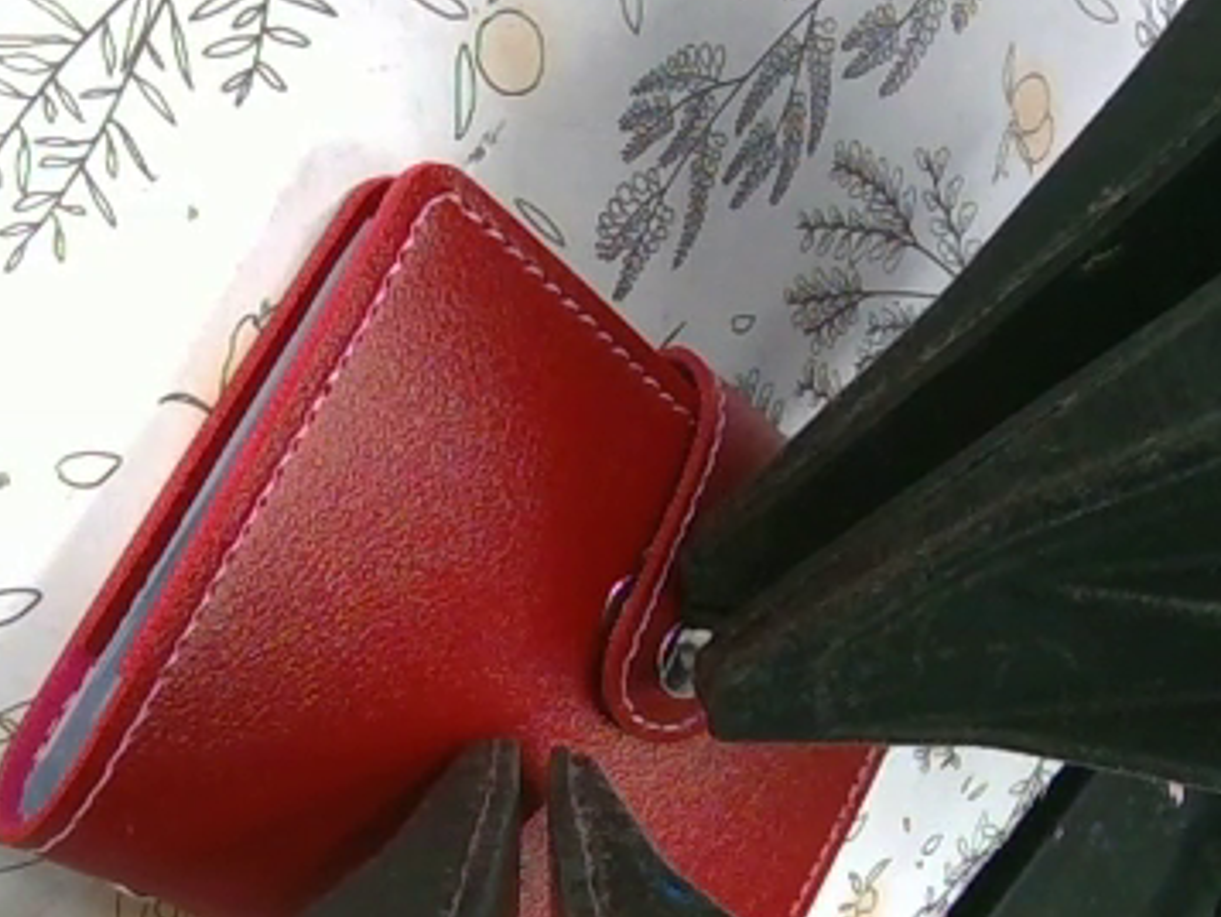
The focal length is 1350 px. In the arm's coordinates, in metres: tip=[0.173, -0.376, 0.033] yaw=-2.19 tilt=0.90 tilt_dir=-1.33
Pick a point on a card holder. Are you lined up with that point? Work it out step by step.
Card holder: at (408, 549)
Spot straight below the gripper: (528, 776)
Gap right in the picture: about -0.013 m
Gap up in the picture: about 0.027 m
Picture right, in the arm's axes = (cos(yaw), sin(yaw)) = (cos(-2.19), sin(-2.19)) = (-0.580, -0.814)
Picture up, in the arm's axes = (-sin(yaw), cos(yaw)) = (0.814, -0.580)
Move = gap right * picture right + gap up * picture up = -0.013 * (-0.580, -0.814) + 0.027 * (0.814, -0.580) = (0.030, -0.005) m
Target = tip + move = (0.173, -0.376) + (0.030, -0.005) = (0.203, -0.381) m
Distance to move = sqrt(0.030^2 + (-0.005)^2) = 0.030 m
Lined up (within 0.02 m)? 0.030 >= 0.02, so no
